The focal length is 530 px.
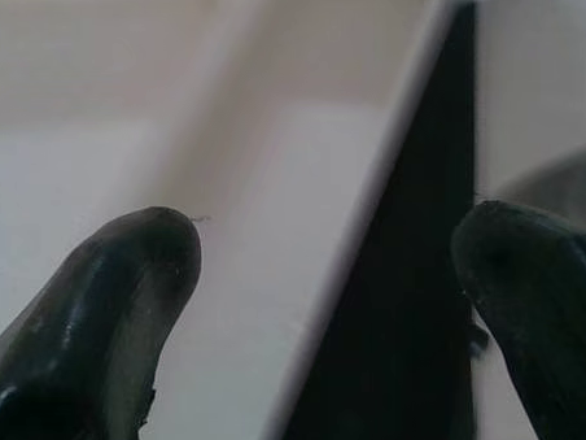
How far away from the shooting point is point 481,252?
92mm

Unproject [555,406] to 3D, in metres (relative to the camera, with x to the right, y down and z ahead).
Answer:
(0.035, 0.025, 0.072)

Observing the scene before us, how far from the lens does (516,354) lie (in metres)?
0.081

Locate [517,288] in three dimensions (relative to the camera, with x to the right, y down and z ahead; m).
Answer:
(0.034, 0.011, 0.081)

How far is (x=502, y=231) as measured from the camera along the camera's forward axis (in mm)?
87

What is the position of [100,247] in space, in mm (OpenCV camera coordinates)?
(-28, 4, 74)

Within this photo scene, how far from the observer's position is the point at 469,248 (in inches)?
3.78

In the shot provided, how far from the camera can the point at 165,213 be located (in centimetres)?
9.8

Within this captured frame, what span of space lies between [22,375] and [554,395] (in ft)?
0.220

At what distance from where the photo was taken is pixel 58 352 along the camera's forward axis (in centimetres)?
5.9

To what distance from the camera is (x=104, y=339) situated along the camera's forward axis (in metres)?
0.061

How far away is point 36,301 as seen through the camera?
7.0 cm

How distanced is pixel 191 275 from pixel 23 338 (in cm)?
3.9

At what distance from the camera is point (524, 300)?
79mm
